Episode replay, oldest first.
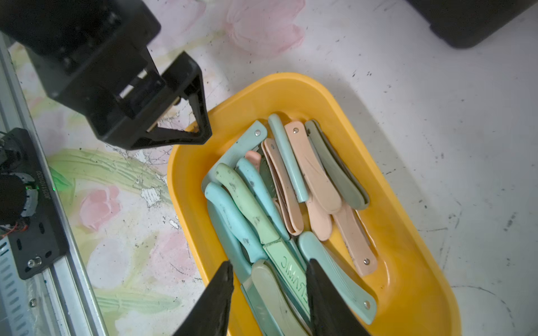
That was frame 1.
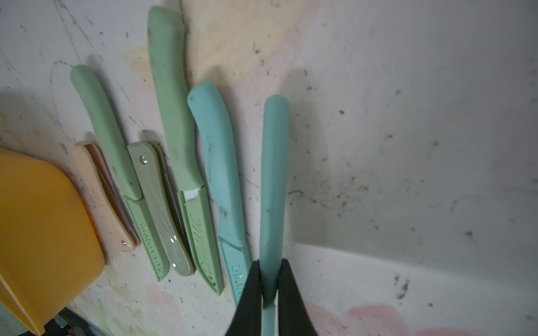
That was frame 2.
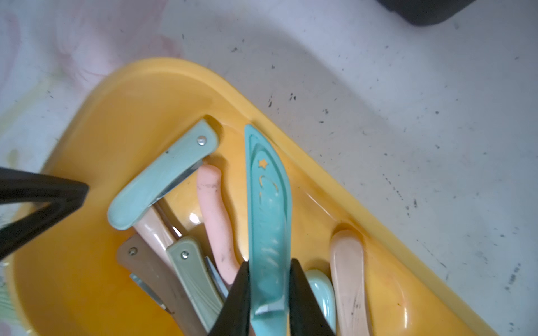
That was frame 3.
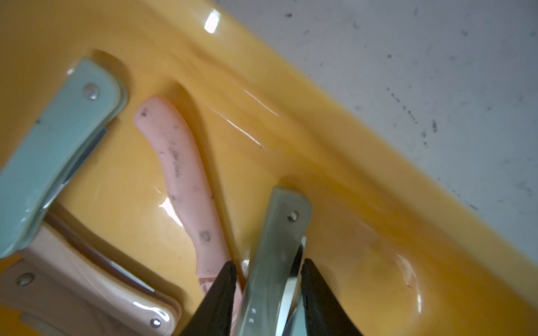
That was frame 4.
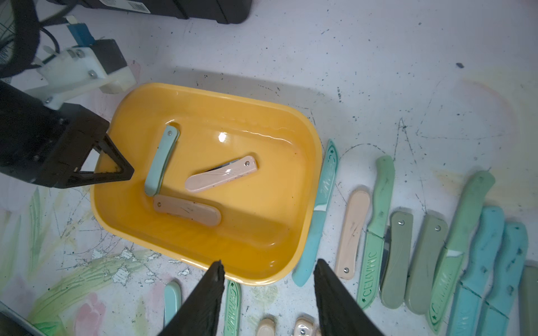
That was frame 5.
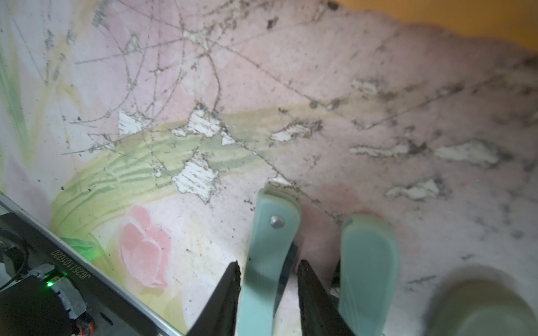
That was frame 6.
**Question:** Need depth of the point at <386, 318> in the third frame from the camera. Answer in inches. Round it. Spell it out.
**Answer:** six inches

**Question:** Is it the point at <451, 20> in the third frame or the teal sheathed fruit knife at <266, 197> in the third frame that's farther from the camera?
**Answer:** the point at <451, 20> in the third frame

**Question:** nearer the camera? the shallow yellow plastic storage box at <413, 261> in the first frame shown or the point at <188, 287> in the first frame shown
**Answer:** the shallow yellow plastic storage box at <413, 261> in the first frame shown

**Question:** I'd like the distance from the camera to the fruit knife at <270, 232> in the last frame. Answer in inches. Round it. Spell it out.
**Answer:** three inches

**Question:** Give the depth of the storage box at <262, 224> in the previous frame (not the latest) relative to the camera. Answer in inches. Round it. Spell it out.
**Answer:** ten inches

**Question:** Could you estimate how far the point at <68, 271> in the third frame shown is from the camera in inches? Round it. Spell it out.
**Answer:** five inches

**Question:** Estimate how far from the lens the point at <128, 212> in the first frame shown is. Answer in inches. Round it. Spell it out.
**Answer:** ten inches

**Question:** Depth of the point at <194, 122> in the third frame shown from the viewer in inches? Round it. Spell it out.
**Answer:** five inches

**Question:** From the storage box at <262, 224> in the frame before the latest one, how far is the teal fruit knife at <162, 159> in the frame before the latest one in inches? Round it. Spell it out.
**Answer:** six inches

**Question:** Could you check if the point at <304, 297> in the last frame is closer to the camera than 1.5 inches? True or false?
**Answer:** false

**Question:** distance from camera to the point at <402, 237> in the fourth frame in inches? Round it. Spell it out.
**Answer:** four inches

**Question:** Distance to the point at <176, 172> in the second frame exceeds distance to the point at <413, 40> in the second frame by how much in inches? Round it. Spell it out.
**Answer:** two inches

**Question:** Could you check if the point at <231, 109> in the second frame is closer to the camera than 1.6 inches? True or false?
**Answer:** false

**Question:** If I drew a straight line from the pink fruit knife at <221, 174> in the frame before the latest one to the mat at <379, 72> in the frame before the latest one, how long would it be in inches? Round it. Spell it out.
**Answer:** nine inches

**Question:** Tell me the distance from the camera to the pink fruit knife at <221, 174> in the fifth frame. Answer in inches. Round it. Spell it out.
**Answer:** ten inches

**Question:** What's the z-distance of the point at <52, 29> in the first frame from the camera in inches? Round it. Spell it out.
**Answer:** four inches

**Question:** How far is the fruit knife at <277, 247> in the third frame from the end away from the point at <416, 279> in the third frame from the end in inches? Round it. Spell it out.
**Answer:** three inches

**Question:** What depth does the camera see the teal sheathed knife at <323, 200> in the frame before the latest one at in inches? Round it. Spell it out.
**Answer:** nine inches

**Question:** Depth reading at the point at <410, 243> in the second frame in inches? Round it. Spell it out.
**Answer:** three inches

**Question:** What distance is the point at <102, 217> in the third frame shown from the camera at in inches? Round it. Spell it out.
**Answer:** five inches

